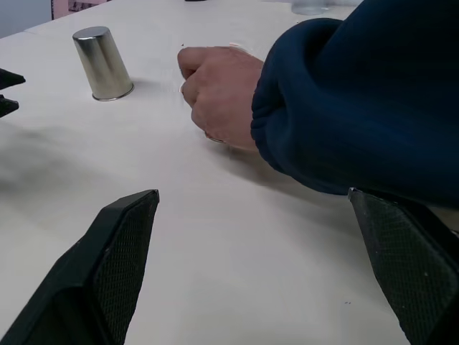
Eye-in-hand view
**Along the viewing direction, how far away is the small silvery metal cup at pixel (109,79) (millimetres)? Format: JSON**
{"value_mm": 360}

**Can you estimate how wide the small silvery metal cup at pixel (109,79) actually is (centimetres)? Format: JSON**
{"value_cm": 4.8}

